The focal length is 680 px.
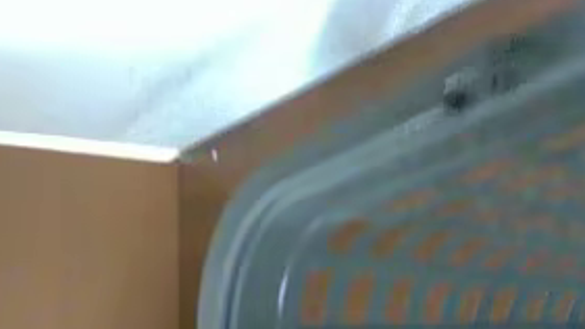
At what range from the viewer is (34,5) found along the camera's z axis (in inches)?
21.02

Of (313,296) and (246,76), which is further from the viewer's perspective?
(246,76)

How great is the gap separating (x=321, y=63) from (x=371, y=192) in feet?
1.44

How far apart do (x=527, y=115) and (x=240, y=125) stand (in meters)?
0.64

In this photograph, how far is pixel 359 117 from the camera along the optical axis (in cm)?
21.4

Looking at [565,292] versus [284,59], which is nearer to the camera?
[565,292]

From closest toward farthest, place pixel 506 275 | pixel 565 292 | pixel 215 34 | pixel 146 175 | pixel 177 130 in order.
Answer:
pixel 506 275 < pixel 565 292 < pixel 215 34 < pixel 177 130 < pixel 146 175

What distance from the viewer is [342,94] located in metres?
0.66

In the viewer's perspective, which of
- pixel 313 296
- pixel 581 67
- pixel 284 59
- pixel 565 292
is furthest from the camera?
pixel 284 59

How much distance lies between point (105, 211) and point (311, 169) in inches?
28.27

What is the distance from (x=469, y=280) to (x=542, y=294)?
59 millimetres

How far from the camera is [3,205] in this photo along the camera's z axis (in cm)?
83.4

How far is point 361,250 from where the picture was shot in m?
0.30

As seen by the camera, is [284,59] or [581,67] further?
[284,59]

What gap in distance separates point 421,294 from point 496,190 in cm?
8.4

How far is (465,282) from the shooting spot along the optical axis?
1.091 ft

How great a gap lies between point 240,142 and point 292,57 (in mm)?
183

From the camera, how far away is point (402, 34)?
60.5cm

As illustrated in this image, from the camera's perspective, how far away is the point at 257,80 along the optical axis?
708 mm

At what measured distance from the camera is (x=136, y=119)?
815 mm

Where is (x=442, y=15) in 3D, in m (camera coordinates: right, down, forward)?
(0.121, -0.119, 0.571)

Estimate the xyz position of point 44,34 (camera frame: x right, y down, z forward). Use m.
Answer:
(-0.215, -0.112, 0.588)

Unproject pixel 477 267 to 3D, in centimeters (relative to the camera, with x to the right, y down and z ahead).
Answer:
(9.1, 5.1, 33.4)
